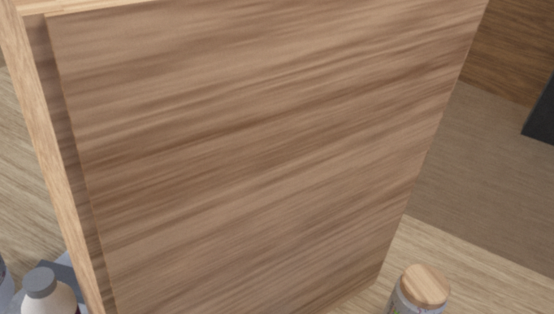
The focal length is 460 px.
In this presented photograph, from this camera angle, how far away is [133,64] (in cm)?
23.2

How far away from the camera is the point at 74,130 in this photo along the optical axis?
233 millimetres

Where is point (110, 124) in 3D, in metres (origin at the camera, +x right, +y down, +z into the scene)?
(-0.089, -0.018, 0.244)

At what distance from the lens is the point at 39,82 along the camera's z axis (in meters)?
0.216

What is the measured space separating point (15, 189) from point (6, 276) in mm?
209

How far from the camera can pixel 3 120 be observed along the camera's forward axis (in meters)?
0.871

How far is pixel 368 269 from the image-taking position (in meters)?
0.611

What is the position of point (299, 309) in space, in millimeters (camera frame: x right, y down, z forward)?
(27, 185, 549)

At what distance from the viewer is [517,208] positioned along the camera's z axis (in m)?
2.146

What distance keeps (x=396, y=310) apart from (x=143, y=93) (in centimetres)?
42.1

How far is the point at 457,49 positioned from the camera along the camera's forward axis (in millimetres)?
414

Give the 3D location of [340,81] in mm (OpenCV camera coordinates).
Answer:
(47, -56, 341)

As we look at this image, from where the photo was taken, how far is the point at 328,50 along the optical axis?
31.3 cm

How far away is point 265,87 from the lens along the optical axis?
29.7cm
